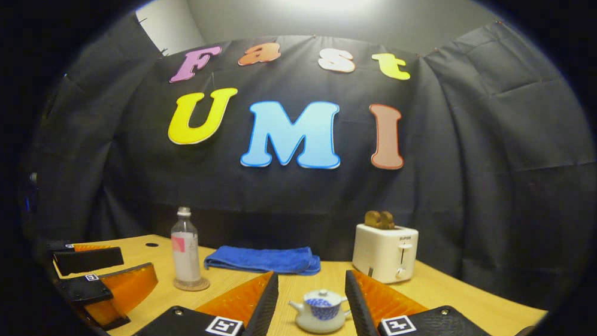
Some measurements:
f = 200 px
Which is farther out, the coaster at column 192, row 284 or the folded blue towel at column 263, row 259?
The folded blue towel
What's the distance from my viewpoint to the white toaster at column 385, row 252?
392 mm
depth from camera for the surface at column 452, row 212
552 mm
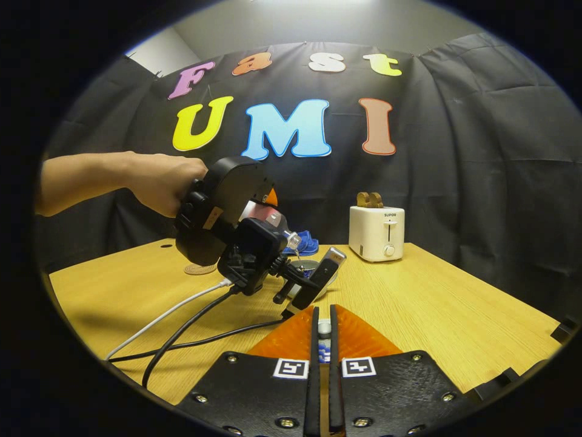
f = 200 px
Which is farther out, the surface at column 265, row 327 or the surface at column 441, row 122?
The surface at column 441, row 122
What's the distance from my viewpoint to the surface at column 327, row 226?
737 mm
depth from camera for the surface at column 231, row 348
182 mm
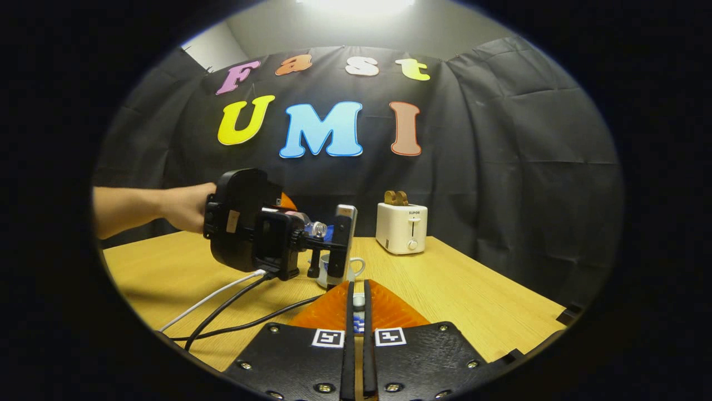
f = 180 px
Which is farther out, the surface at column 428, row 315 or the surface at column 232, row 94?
The surface at column 232, row 94
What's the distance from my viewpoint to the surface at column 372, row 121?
712 mm
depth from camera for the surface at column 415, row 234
511 mm
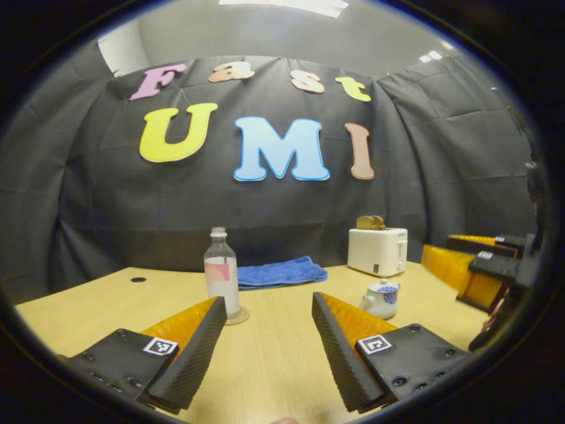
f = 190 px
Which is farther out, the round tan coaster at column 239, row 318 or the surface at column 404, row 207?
The surface at column 404, row 207
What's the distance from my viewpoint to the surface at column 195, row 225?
630 mm
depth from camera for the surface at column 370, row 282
493 mm
